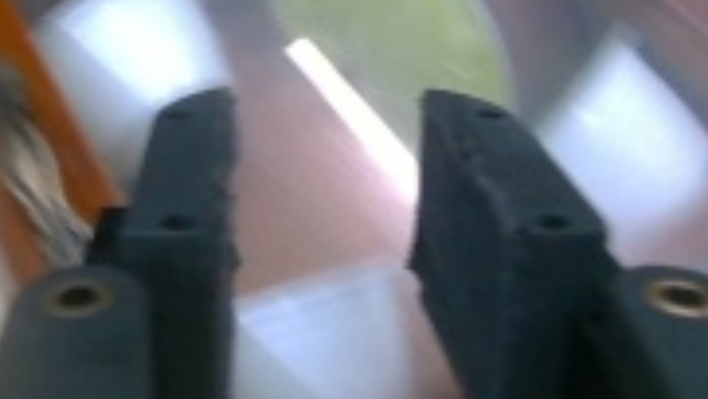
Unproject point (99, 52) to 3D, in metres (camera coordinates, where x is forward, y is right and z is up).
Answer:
(0.174, -0.054, 0.031)

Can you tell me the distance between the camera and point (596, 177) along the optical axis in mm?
155

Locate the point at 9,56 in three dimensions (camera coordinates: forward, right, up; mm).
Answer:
(159, -68, 28)

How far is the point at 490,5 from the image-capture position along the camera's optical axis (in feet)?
0.577

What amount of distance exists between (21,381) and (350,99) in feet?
0.386

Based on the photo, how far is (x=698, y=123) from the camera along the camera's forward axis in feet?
0.516

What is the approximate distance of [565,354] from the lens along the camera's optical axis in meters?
0.081

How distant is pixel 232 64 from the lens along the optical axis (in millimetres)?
176

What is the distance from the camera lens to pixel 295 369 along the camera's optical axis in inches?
5.43

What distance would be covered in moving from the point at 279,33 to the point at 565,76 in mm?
58

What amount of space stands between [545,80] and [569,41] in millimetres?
10

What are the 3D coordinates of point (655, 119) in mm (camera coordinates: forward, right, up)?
(159, 53, 15)

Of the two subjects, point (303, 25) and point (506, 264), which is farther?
point (303, 25)

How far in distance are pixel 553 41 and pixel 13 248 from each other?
10.9cm

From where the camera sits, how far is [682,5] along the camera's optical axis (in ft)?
0.551

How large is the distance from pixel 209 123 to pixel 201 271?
0.086 feet

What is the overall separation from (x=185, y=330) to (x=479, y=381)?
0.028m

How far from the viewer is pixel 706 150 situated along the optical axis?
0.507 feet

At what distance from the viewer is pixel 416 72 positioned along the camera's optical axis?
0.564 ft
